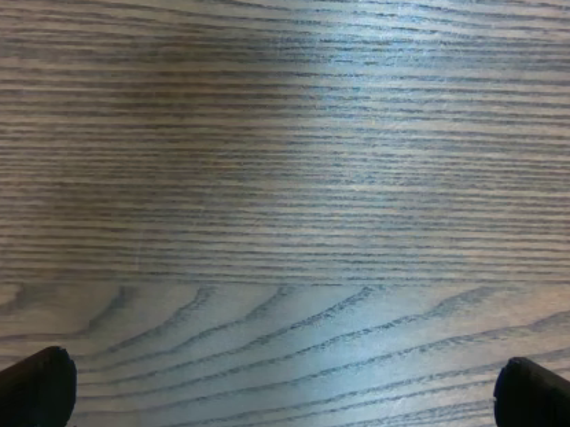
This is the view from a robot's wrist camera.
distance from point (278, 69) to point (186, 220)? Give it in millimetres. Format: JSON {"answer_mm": 63}
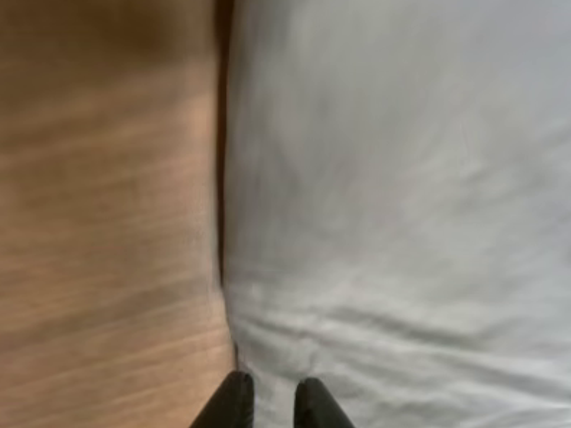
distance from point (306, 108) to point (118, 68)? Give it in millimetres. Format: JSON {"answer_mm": 55}
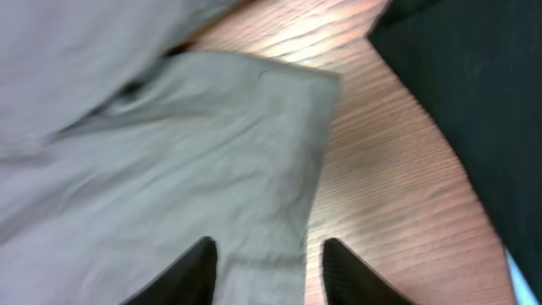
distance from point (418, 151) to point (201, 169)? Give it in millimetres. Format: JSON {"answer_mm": 191}
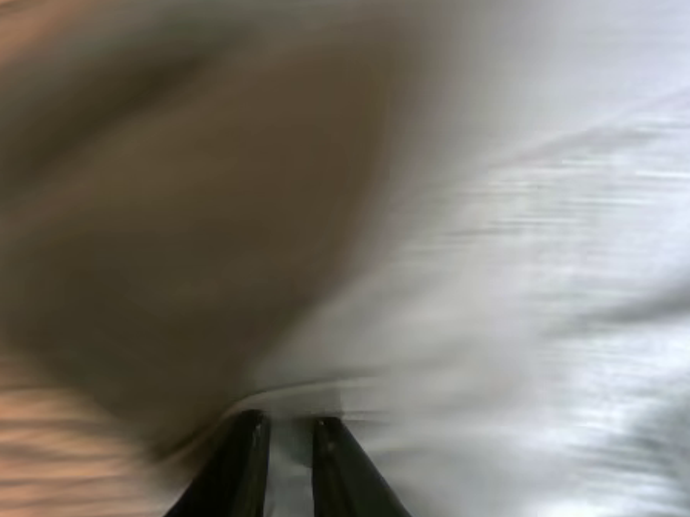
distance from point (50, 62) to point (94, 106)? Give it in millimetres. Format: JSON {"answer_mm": 10}
